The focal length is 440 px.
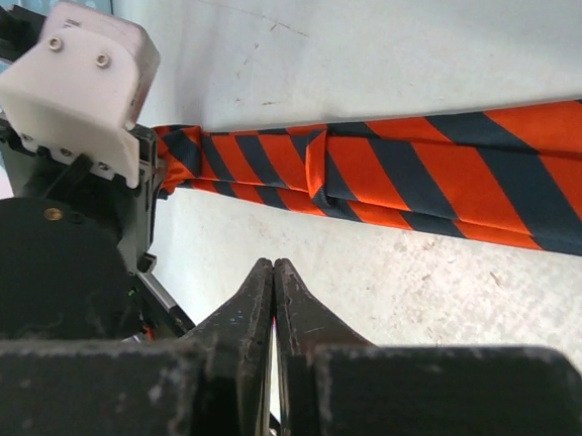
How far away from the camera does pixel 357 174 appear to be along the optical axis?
23.8cm

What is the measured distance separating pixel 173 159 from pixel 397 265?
0.191m

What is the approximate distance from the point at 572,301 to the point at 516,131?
7.7 cm

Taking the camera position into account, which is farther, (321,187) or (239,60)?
(239,60)

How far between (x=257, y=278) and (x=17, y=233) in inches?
2.72

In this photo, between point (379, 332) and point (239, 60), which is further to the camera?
point (239, 60)

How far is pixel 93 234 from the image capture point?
134 millimetres

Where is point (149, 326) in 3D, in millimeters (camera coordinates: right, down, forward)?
(-166, 127, 502)

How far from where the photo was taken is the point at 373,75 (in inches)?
9.07

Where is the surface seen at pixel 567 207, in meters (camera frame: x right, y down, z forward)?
(0.108, -0.004, 0.173)

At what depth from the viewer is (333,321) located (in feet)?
0.300

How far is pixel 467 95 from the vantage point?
7.85 inches

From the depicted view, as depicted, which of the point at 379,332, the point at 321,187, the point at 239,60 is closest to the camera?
the point at 321,187

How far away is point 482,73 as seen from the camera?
0.192m

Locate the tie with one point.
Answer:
(469, 179)

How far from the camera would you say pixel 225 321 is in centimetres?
9.1

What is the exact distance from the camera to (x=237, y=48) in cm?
29.8
